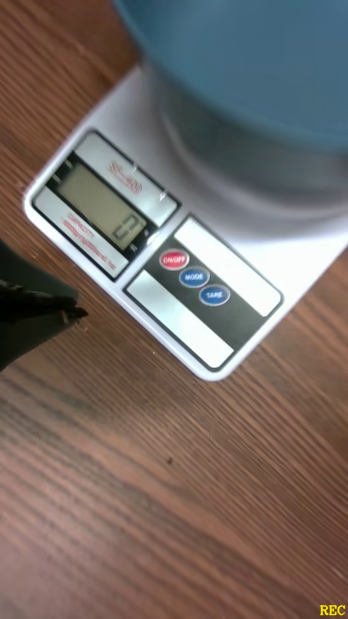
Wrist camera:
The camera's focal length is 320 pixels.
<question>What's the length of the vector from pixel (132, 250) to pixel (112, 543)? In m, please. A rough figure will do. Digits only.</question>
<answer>0.16</answer>
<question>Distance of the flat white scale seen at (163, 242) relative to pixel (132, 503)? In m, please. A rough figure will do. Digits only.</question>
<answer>0.15</answer>
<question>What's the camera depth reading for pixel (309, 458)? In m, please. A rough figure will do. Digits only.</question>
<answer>0.18</answer>
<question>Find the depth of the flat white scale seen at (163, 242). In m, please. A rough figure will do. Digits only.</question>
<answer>0.17</answer>
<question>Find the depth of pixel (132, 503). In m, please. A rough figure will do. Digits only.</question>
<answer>0.18</answer>
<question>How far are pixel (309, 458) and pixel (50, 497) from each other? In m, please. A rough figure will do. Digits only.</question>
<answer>0.15</answer>
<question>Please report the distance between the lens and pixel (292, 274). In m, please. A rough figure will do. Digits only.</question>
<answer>0.16</answer>
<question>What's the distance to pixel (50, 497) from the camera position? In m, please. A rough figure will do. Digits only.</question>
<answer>0.18</answer>
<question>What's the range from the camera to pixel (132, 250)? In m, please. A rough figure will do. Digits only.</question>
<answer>0.17</answer>
